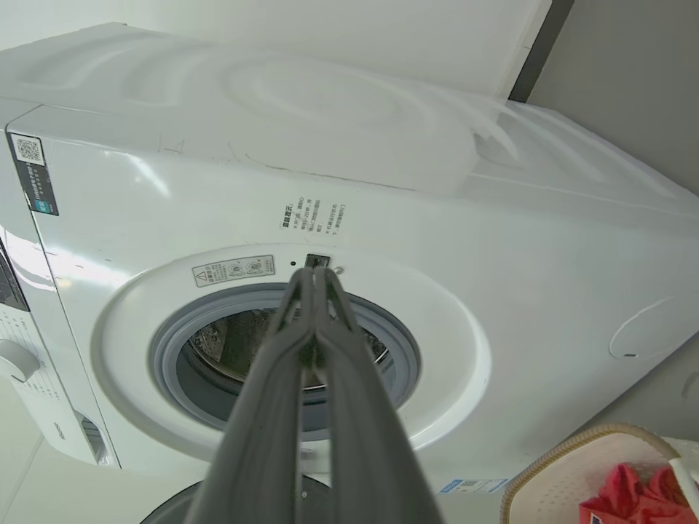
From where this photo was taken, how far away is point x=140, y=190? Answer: About 26cm.
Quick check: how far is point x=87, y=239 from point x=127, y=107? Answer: About 12cm.
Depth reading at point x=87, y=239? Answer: About 28cm.
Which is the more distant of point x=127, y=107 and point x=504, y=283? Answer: Point x=504, y=283.
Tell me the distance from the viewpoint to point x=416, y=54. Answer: About 77cm.
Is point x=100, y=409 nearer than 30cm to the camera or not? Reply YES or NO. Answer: NO.
